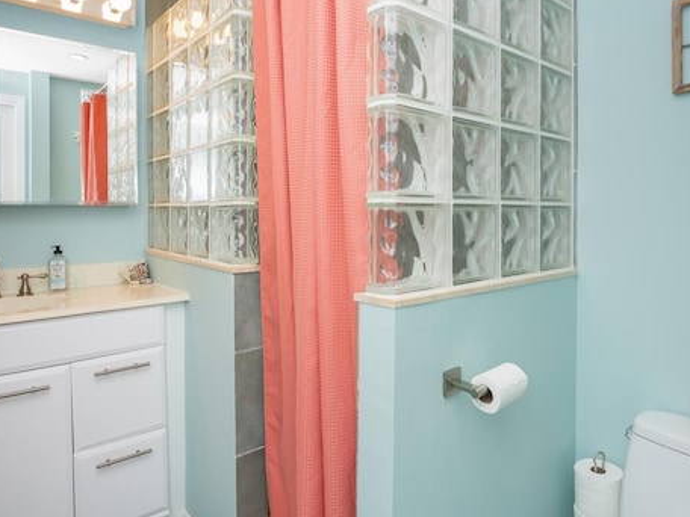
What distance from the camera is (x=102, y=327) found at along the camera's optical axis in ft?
5.65

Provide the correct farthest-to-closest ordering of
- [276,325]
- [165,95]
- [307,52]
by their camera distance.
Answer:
[165,95]
[276,325]
[307,52]

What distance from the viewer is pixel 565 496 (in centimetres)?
158

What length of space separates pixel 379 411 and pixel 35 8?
2.17m

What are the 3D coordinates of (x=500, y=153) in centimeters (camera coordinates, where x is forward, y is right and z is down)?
(130, 43, -29)

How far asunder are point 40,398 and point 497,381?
147cm

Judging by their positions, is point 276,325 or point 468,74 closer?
point 468,74

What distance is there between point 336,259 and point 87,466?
1.22 meters

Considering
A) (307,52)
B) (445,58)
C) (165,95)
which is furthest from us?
(165,95)

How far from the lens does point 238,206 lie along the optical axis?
1659 mm

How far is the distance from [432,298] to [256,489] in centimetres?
103

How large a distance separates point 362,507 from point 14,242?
5.92 ft

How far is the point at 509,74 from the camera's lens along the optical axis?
133 cm

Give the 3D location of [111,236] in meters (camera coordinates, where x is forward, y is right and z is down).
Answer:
(2.26, -1.09, -0.11)

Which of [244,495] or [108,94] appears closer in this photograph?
[244,495]

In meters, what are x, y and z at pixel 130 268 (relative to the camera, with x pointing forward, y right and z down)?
(2.30, -1.02, 0.04)

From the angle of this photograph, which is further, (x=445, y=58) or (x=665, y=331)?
(x=665, y=331)

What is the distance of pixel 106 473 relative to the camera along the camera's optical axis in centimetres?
178

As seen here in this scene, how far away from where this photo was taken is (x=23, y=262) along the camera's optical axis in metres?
2.05

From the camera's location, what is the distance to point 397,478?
1.05 meters

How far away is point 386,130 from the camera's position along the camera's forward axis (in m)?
1.04

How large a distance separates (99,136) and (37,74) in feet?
1.09

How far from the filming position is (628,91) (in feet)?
4.54
